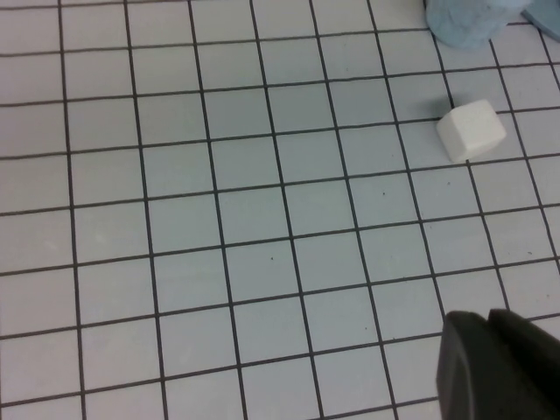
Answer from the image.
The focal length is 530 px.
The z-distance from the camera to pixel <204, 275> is 406 mm.
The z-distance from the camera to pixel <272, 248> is 420 mm.
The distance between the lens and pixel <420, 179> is 457 mm.
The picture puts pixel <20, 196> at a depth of 408 mm.
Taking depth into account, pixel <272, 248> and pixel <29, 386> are 196 mm apart.
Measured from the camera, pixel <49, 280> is 390 mm away.
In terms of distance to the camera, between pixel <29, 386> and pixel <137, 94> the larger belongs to pixel <137, 94>.
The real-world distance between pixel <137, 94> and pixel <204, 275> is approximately 165 mm.
